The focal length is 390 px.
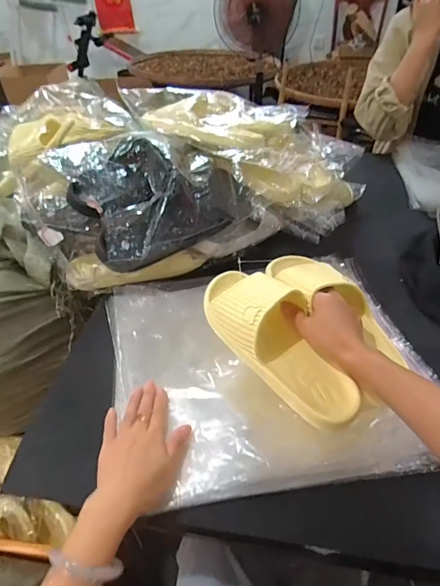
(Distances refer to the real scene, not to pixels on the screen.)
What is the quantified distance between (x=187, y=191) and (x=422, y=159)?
698mm

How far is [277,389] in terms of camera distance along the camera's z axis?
17.53 inches

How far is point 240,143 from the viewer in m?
0.65

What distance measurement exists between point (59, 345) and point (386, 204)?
0.77 m

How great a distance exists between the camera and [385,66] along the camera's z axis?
44.75 inches

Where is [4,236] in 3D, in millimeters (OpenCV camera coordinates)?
(-380, -99, 687)

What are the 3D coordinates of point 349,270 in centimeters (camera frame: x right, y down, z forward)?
(20.8, -3.5, 62.7)

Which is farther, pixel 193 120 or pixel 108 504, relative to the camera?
pixel 193 120

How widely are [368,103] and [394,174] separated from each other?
25.6 cm

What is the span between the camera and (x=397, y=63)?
1.11 metres

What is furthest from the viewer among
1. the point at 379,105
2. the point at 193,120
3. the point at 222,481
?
the point at 379,105

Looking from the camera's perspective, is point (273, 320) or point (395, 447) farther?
point (273, 320)

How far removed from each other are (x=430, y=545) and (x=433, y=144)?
0.97m

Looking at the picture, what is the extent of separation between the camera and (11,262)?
0.68m

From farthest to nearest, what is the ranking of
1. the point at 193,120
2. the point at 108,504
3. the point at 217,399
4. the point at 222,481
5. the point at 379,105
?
the point at 379,105 > the point at 193,120 > the point at 217,399 > the point at 222,481 > the point at 108,504

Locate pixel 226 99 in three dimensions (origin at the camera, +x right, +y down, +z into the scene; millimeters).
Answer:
(14, -387, 780)

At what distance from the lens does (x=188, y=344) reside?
0.56 m

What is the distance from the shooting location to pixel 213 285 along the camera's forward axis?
0.53 m

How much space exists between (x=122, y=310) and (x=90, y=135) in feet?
1.34

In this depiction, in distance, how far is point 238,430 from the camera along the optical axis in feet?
1.51

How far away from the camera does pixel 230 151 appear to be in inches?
25.58

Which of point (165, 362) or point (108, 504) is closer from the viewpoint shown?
point (108, 504)

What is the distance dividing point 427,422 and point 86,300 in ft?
1.89
